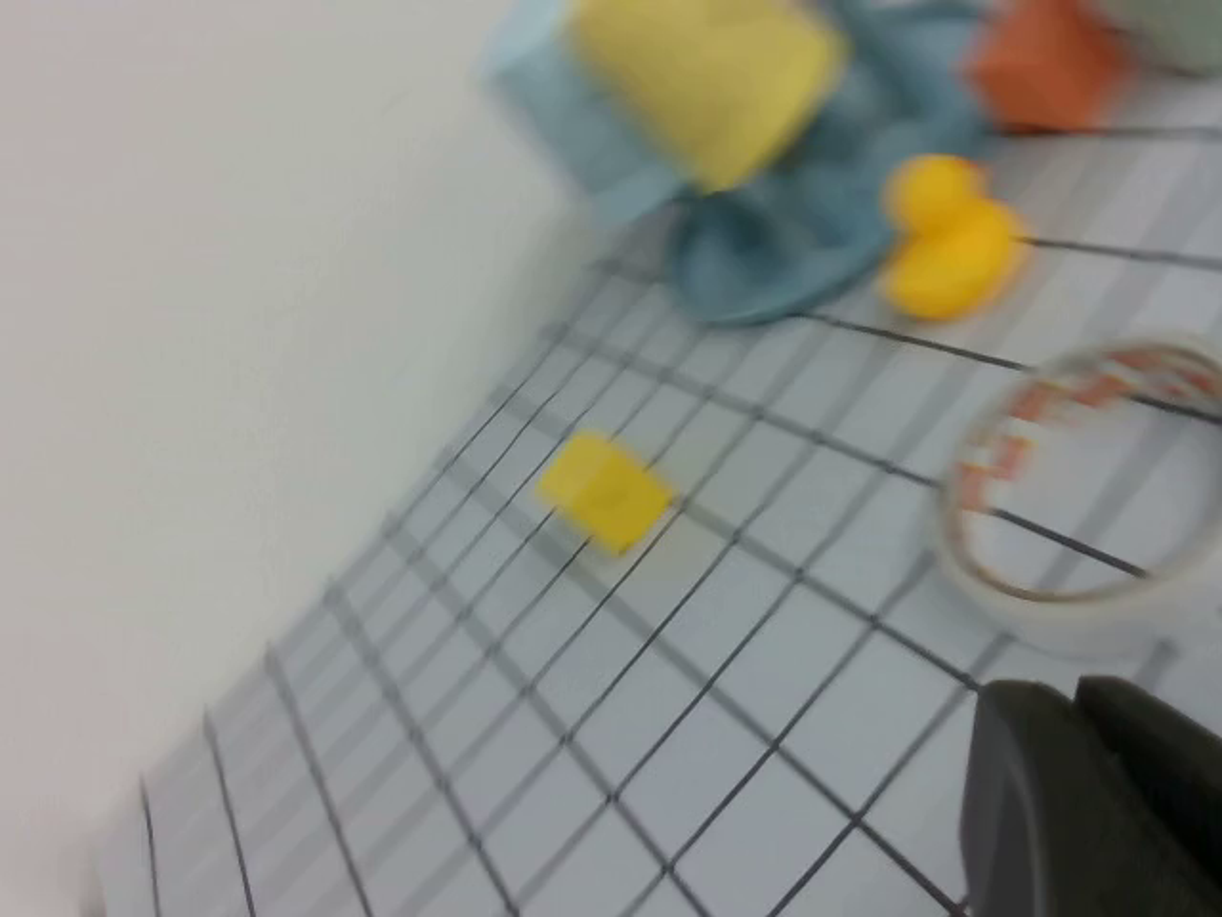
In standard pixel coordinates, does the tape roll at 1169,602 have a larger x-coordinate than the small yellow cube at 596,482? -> yes
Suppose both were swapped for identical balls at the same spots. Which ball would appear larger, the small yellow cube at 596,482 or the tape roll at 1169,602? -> the tape roll
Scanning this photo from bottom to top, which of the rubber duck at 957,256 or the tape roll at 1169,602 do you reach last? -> the rubber duck
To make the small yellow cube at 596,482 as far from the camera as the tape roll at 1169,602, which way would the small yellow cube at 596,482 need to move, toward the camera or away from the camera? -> toward the camera
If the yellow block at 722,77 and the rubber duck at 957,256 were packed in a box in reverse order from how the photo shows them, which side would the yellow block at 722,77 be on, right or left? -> right
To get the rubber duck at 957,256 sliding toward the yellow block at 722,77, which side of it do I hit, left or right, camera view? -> right
